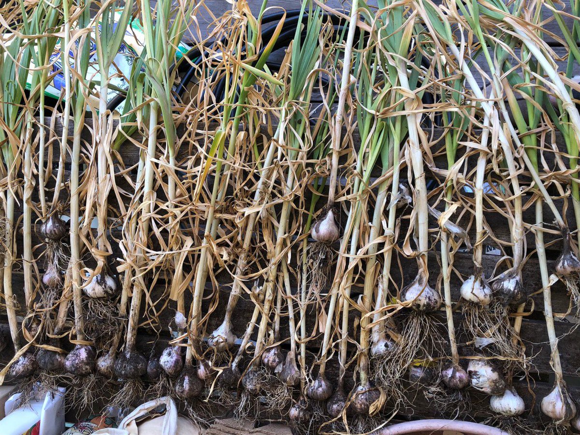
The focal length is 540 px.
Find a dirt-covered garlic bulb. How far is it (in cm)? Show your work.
Position in the image: (486, 377)
Edges: (469, 363), (503, 392)
Size in the image = sqrt((503 - 469)^2 + (392 - 363)^2) = 45 px
Actual size ≈ 5.9 cm
Distance = focal length * actual size / size in the image = 540 * 5.9 / 45 = 70.8 cm
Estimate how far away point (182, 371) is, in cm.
77.2
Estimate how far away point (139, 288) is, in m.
0.774
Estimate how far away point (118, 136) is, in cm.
79.4
